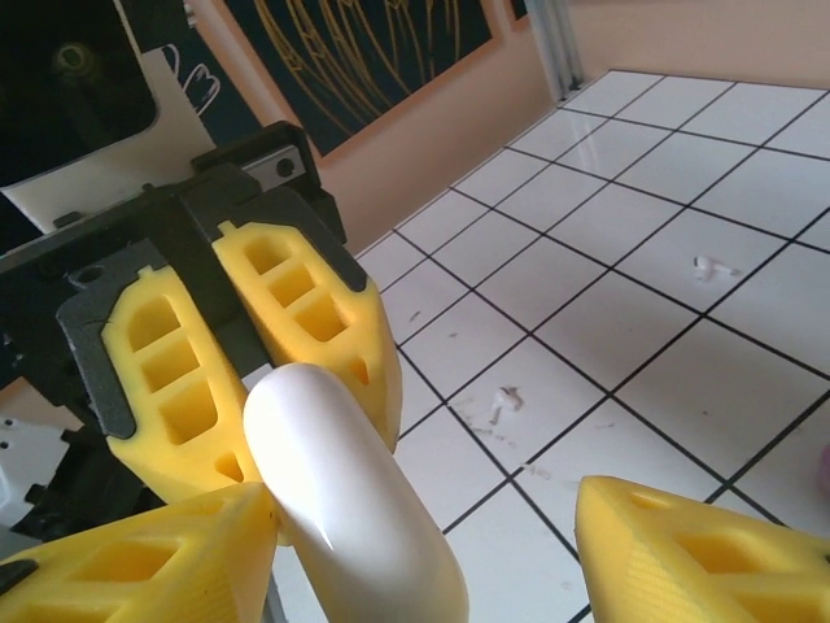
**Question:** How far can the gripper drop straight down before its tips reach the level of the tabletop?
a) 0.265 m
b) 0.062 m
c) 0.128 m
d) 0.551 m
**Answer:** a

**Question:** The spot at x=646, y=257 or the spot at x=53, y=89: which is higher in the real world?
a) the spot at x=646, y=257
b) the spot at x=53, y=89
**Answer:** b

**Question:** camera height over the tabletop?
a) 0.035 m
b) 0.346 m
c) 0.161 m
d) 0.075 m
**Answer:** b

